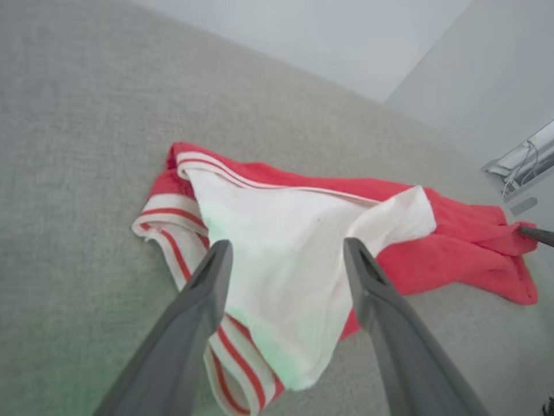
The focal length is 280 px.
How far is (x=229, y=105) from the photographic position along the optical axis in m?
0.243

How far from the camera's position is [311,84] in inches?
13.73

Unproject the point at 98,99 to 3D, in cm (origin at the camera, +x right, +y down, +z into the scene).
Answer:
(-11.4, -7.0, 18.4)

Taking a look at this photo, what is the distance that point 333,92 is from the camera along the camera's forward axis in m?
0.369

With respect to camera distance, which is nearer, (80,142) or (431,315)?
(80,142)

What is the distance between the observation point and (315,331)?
12.9 cm

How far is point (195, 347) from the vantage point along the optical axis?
70 mm

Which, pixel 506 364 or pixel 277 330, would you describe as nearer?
pixel 277 330

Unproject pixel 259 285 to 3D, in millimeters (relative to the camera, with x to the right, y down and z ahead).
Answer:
(-8, 38, 140)

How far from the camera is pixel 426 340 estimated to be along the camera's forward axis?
6.3cm

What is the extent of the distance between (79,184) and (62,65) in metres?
0.096

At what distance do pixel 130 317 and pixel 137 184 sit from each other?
0.236ft

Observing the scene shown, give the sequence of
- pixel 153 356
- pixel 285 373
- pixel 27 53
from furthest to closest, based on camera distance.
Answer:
pixel 27 53 → pixel 285 373 → pixel 153 356

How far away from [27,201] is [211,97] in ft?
0.489

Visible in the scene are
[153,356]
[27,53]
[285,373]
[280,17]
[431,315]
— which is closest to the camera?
[153,356]

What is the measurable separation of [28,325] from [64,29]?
0.205 m

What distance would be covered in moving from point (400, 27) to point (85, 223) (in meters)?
0.710

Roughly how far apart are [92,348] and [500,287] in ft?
1.310

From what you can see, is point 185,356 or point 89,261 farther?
point 89,261

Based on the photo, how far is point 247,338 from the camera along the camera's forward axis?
13.0 centimetres

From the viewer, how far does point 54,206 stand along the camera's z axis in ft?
0.456

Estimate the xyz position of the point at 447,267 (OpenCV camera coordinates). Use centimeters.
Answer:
(15.8, 5.6, 25.4)

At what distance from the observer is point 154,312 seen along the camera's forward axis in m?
0.137
